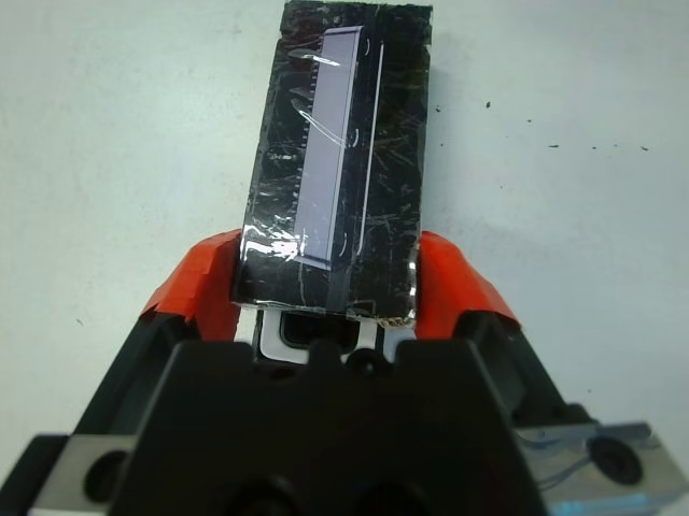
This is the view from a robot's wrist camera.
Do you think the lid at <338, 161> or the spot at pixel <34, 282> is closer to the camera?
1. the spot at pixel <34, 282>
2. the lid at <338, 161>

2. the lid at <338, 161>

